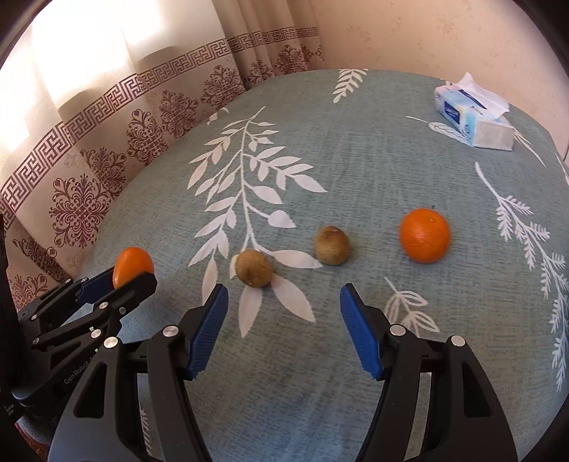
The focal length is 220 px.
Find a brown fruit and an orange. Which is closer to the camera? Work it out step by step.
Brown fruit: pixel (253, 270), depth ≈ 14.9 cm
Orange: pixel (423, 233), depth ≈ 12.3 cm
Depths: 12.3 < 14.9
Answer: orange
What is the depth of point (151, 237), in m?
0.23
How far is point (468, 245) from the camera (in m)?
0.13
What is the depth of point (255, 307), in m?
0.15
